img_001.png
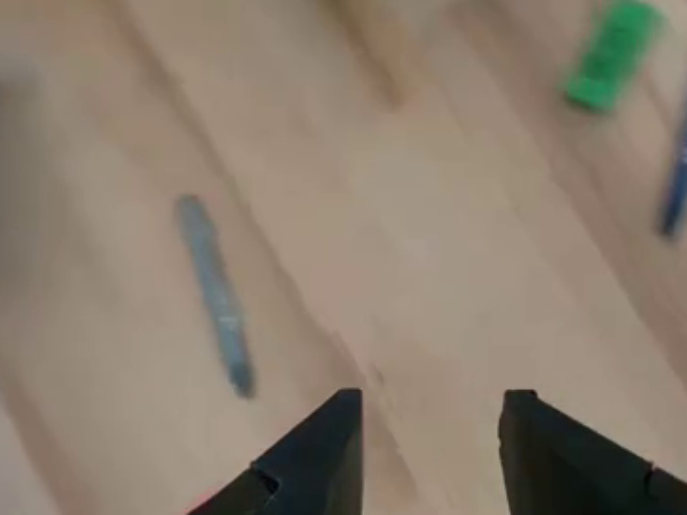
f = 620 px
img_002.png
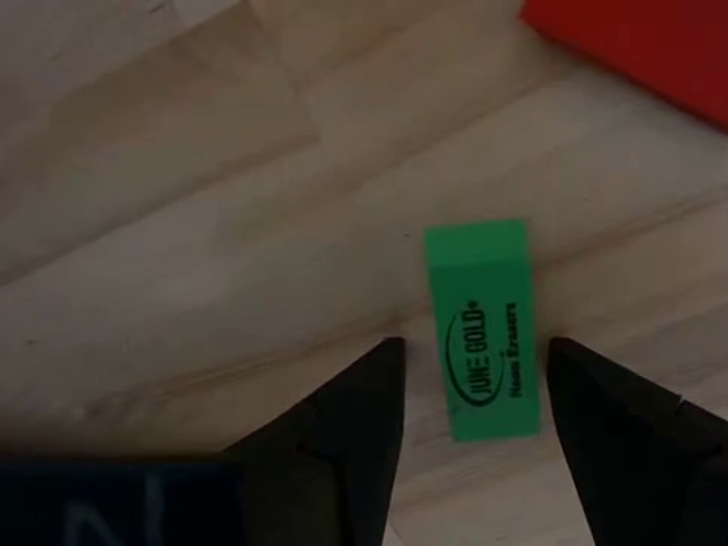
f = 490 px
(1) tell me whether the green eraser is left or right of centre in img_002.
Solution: Right
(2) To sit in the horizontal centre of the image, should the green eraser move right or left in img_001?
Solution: Left
